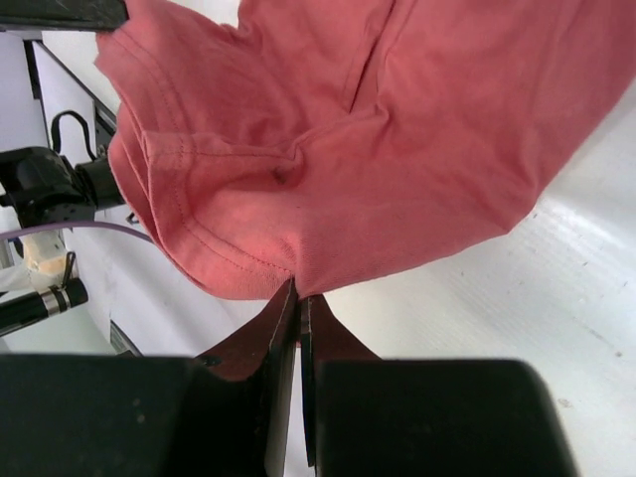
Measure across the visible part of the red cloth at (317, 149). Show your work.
Physical size ≈ 23.4 cm
Endpoints: (110, 149), (574, 149)
Size in pixels = 574 - 110 = 464 px
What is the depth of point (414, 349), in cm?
29.9
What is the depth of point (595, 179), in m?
0.186
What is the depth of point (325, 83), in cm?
25.9
